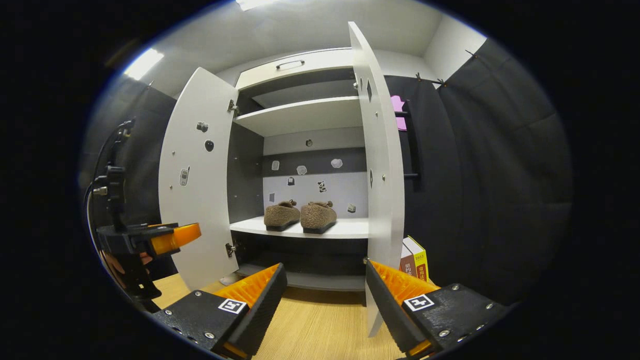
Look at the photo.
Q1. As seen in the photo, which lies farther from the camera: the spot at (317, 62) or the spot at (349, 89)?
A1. The spot at (349, 89).

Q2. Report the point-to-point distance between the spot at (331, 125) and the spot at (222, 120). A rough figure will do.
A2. 46 cm.

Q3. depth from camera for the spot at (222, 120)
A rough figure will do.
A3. 47 cm.

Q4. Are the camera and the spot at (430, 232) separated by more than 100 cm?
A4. Nope.

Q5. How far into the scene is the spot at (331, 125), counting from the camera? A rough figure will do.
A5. 70 cm.

